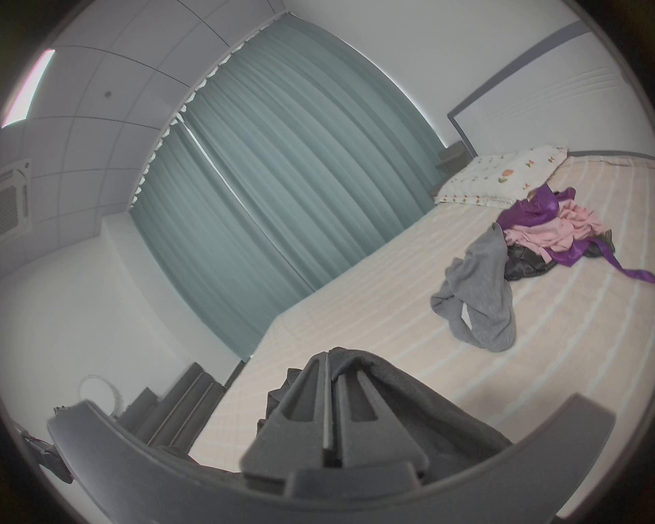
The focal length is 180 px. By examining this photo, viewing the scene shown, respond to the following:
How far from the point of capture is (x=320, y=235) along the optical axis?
4.948ft

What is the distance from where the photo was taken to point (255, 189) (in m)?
1.444

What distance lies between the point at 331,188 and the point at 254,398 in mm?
1441

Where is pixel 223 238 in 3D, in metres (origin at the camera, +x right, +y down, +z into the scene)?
(-1.049, -0.242, 1.631)

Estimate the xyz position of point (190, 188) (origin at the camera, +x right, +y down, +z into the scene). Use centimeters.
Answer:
(-145.6, -78.7, 150.3)

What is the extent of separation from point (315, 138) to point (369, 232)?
0.902 metres

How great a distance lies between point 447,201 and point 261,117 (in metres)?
1.620

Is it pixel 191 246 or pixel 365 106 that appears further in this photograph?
pixel 191 246

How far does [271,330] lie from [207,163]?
168.4 cm

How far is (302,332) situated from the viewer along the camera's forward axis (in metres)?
0.861

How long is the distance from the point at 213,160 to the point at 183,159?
473 mm

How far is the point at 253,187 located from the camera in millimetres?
1439

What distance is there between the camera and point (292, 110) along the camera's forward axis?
1.194 metres

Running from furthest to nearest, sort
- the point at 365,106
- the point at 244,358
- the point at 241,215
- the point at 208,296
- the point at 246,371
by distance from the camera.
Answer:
the point at 244,358 → the point at 208,296 → the point at 241,215 → the point at 365,106 → the point at 246,371

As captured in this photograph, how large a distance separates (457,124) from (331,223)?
120.1cm

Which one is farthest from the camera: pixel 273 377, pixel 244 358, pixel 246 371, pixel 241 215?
pixel 244 358

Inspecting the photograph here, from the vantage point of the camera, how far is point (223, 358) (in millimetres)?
2039

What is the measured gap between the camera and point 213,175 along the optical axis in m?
1.439

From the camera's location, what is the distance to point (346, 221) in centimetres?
144.5

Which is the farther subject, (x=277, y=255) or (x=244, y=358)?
(x=244, y=358)

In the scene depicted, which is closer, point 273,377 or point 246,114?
point 273,377

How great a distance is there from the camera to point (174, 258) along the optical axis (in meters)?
1.813

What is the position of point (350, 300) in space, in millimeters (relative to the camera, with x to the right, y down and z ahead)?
(111, 175, 802)
